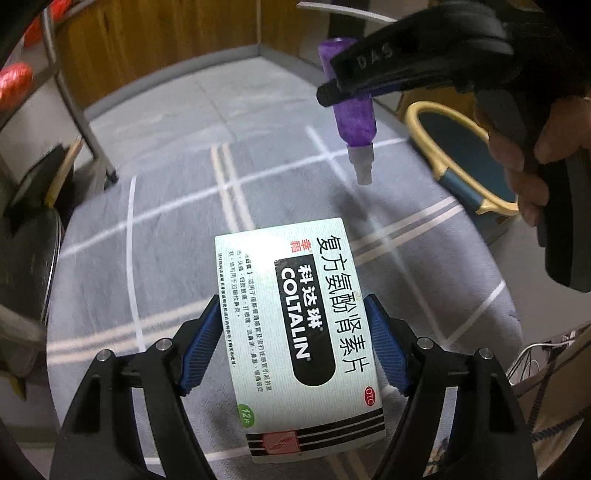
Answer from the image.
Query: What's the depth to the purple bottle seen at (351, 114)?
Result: That's 0.148 m.
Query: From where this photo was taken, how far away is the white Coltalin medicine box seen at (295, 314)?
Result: That's 0.104 m.
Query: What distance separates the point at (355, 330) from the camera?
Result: I'd say 0.101 m.
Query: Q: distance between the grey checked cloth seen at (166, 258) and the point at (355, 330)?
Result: Close to 0.176 m.
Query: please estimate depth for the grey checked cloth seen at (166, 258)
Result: 0.190 m.
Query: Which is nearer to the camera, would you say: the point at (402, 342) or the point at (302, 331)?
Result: The point at (402, 342) is closer.
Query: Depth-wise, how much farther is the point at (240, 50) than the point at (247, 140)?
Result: Approximately 0.719 m.
